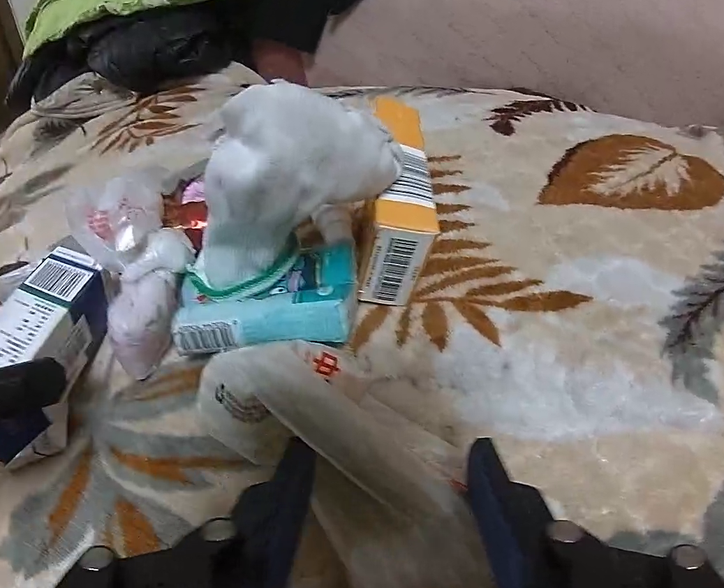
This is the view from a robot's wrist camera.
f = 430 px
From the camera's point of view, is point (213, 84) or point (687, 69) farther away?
Point (213, 84)

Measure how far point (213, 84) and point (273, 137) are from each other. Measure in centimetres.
41.4 centimeters

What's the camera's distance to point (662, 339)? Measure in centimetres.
15.4 centimeters

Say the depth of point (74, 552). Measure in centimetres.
12.1 centimeters

